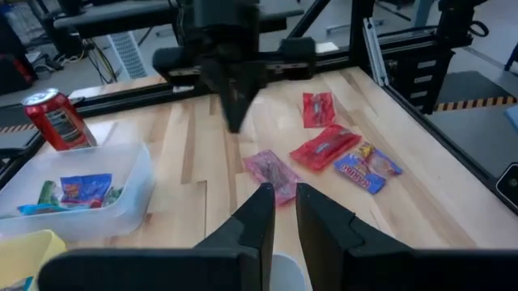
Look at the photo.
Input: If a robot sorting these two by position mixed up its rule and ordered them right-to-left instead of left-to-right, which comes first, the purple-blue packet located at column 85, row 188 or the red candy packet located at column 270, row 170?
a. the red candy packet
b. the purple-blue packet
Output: a
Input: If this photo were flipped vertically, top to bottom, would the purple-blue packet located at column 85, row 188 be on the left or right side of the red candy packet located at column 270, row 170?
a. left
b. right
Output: a
